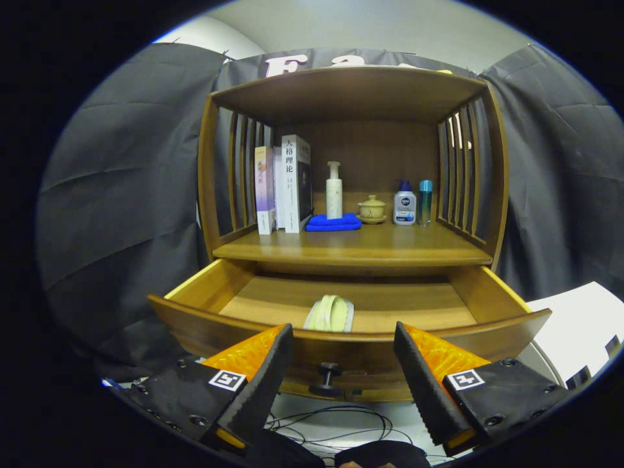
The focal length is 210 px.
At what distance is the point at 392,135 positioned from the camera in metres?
0.57

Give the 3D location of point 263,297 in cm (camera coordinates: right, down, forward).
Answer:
(-10.8, 15.1, 42.8)

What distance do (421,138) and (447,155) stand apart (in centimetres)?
10.5

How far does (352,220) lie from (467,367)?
467 mm

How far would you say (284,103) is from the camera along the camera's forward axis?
0.43 metres

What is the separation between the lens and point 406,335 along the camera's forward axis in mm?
107

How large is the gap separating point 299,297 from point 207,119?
18.61 inches

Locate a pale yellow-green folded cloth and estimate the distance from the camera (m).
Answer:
(330, 314), 0.320 m

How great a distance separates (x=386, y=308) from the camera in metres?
0.35

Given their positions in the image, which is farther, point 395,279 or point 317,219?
point 317,219

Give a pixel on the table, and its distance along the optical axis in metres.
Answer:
(349, 250), 0.370 metres

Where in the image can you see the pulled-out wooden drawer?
(349, 338)

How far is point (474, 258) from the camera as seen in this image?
0.28m

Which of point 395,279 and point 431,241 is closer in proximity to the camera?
point 431,241

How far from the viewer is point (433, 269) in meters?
0.44

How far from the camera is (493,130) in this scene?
0.23 meters

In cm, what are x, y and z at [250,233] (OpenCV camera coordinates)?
(-16.1, -0.3, 54.3)

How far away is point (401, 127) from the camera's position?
0.56 m

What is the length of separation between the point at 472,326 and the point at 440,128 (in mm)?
646

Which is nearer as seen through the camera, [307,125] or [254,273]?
[254,273]
